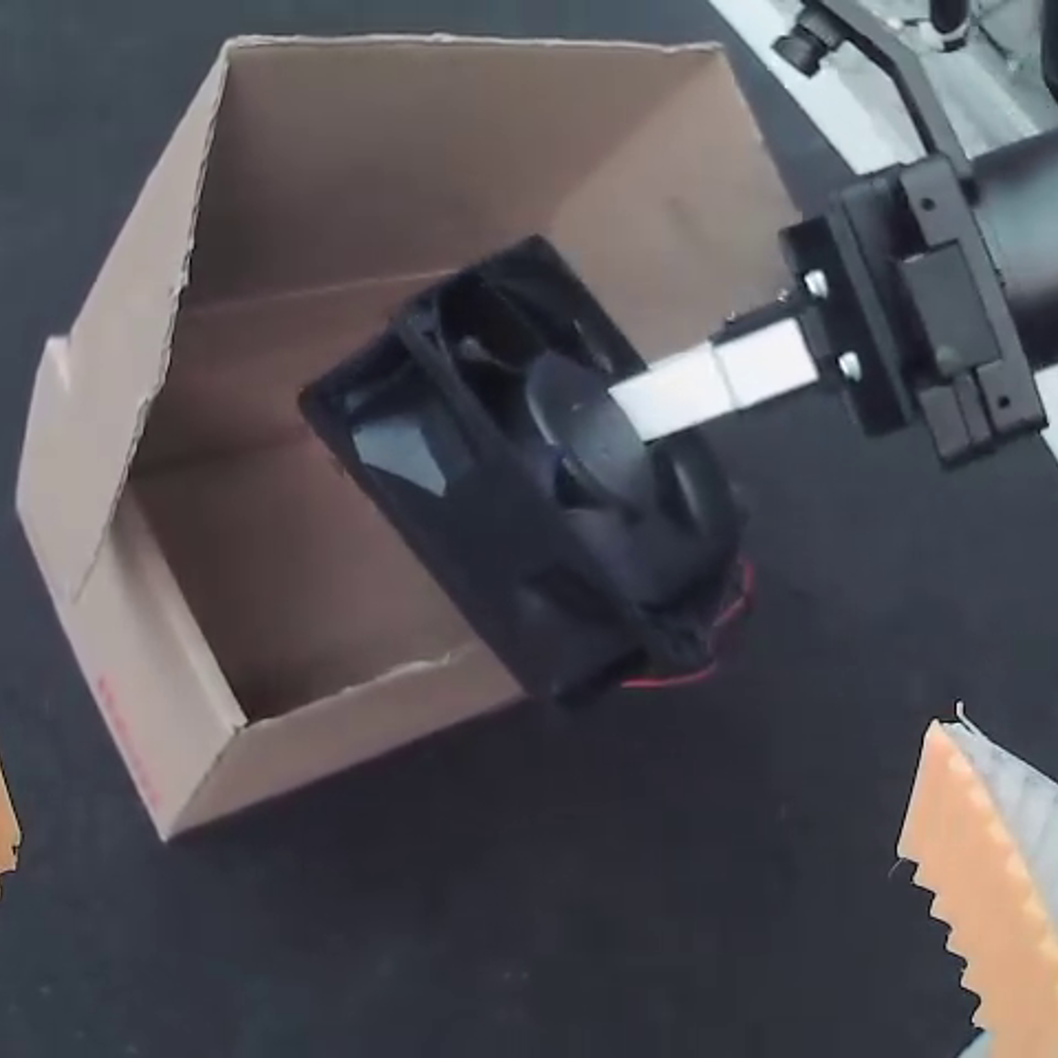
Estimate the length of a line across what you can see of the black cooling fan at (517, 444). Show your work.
True size ~ 9.2 cm
Edge pixels: (408, 307), (697, 669)
Size in the image = sqrt((697 - 408)**2 + (669 - 307)**2) = 463 px
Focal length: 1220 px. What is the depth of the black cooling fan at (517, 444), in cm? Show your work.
Depth = focal length * true size / size in the image = 1220 * 9.2 / 463 = 24.2 cm
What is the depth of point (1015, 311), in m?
0.246
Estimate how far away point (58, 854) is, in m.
0.336
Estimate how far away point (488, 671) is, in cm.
35.9
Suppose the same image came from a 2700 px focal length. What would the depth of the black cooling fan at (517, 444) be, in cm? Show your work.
Depth = focal length * true size / size in the image = 2700 * 9.2 / 463 = 53.7 cm
